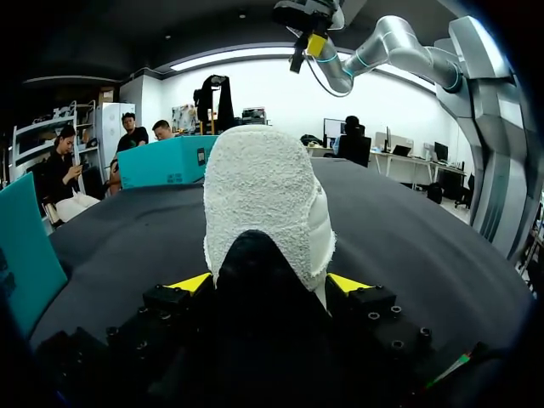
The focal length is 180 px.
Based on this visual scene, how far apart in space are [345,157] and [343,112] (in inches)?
53.53

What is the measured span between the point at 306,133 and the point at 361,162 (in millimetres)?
1302

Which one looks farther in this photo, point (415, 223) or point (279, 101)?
point (279, 101)

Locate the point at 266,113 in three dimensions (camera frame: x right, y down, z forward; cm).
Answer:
(-7.4, -170.0, 290.5)

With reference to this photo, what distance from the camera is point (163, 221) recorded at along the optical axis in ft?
0.837

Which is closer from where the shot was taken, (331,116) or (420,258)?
(420,258)

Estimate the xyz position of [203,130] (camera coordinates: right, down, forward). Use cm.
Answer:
(-105.0, -122.1, 249.2)

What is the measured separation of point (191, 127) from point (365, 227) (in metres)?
3.678

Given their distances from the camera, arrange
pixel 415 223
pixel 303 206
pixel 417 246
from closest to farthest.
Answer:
1. pixel 303 206
2. pixel 417 246
3. pixel 415 223

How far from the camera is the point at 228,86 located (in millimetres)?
2027

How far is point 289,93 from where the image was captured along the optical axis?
2.748 meters

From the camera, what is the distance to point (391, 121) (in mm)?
2718

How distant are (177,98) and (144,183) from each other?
11.683 feet

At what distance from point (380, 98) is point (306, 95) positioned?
1546 mm

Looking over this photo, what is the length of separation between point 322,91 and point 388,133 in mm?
1435

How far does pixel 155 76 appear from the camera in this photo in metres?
2.422

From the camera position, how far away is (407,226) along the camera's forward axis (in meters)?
0.219

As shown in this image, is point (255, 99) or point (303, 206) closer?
point (303, 206)

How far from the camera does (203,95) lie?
200.3 centimetres

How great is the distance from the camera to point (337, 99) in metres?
2.703

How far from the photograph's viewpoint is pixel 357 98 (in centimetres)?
264.3

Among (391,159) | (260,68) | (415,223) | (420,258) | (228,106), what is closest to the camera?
(420,258)

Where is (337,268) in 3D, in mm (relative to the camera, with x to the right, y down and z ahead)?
(63, 57, 157)
